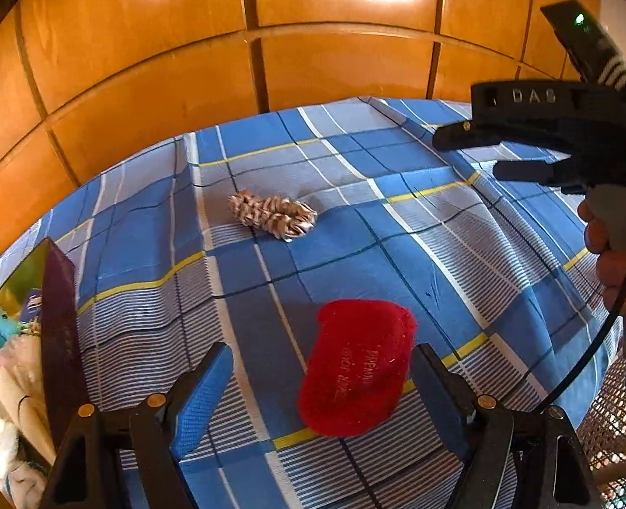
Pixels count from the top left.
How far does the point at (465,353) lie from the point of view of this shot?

Around 15.4 centimeters

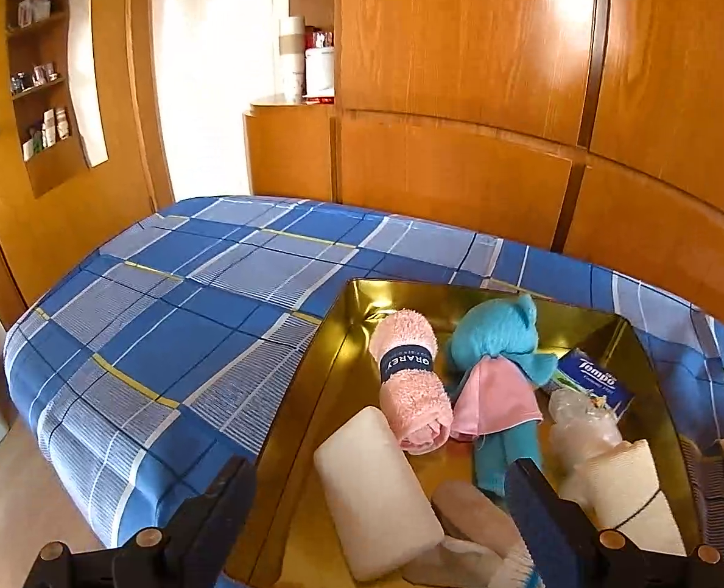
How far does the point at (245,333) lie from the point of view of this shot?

Around 35.6 centimeters

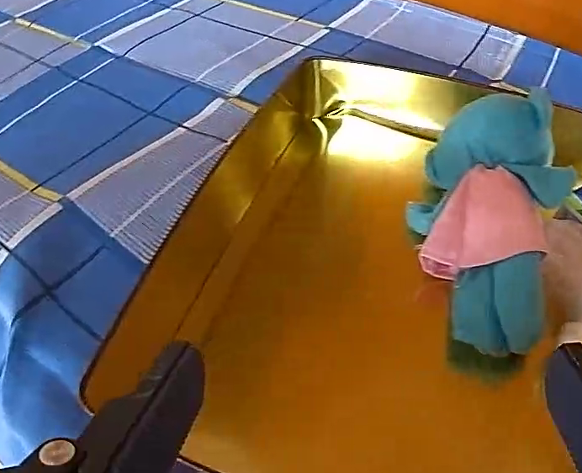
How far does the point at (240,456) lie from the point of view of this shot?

Around 20.4 centimeters

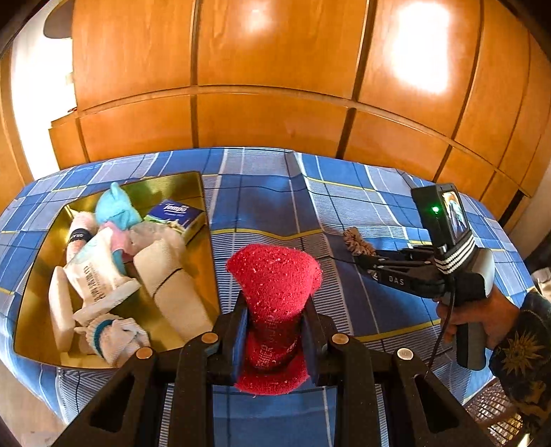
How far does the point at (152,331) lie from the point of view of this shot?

Around 17.9 centimeters

